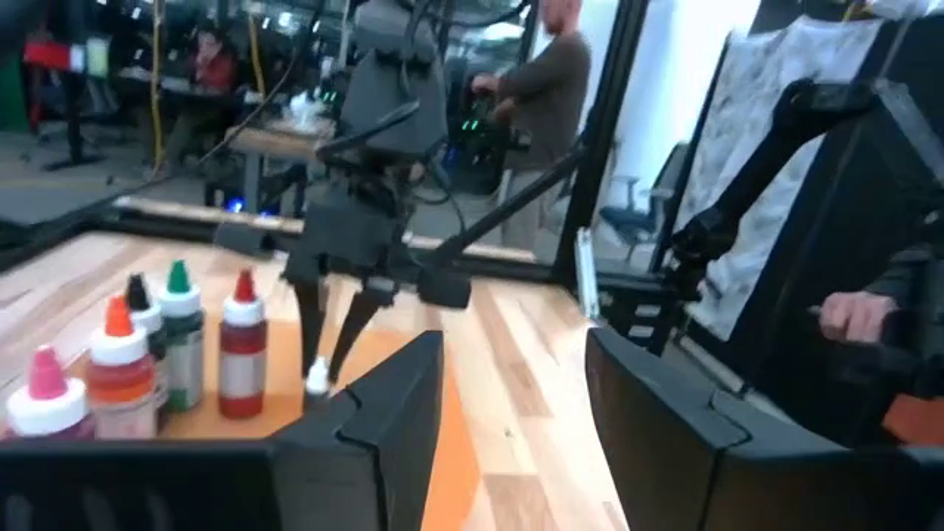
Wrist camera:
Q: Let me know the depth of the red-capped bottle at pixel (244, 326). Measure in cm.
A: Approximately 34.7 cm.
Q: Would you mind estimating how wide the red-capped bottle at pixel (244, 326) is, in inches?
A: Approximately 1.3 in.
